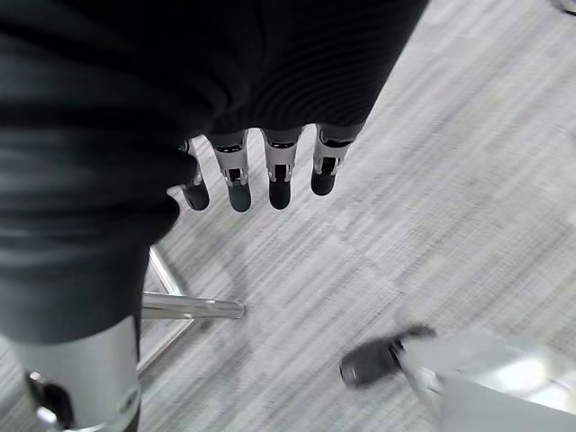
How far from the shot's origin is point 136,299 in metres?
0.07

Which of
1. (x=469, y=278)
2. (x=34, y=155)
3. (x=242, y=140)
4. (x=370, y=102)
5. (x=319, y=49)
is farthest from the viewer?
(x=469, y=278)

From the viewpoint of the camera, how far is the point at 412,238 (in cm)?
56.0

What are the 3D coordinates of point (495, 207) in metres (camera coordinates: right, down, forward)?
(0.428, -0.044, 0.551)

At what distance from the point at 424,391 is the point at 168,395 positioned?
484mm

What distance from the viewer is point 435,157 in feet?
1.94

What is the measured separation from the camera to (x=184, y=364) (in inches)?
23.37

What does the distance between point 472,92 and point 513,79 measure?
0.289 feet

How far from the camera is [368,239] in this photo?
581mm

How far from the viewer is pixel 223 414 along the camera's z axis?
1.843 feet

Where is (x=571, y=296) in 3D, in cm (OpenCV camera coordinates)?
(52.2, 11.7, 49.2)

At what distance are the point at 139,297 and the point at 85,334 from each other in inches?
0.53

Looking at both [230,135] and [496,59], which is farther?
[496,59]

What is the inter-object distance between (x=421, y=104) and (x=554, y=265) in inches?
15.96

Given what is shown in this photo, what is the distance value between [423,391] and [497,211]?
38.8cm

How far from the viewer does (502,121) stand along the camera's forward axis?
1.940 ft

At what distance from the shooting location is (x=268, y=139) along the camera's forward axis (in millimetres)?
131

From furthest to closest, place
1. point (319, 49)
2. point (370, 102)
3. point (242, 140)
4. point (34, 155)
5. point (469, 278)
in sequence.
point (469, 278)
point (242, 140)
point (370, 102)
point (319, 49)
point (34, 155)

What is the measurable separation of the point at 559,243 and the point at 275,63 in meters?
0.69

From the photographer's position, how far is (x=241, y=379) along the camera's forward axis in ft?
1.87

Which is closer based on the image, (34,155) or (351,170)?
(34,155)

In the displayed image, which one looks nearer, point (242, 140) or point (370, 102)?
point (370, 102)

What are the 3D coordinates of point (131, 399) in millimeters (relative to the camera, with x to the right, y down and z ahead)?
(-37, 44, 75)
